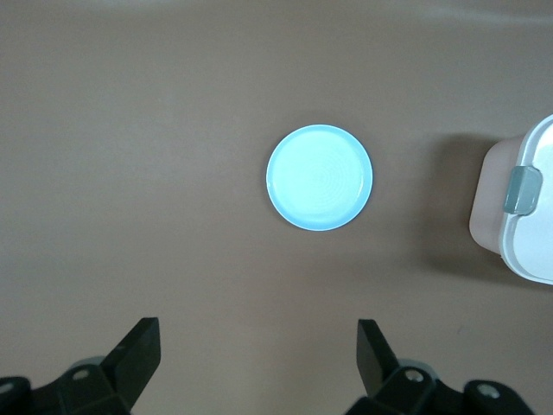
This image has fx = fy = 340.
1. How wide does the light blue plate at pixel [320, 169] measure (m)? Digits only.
0.187
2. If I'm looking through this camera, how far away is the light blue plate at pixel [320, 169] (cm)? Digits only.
60.1
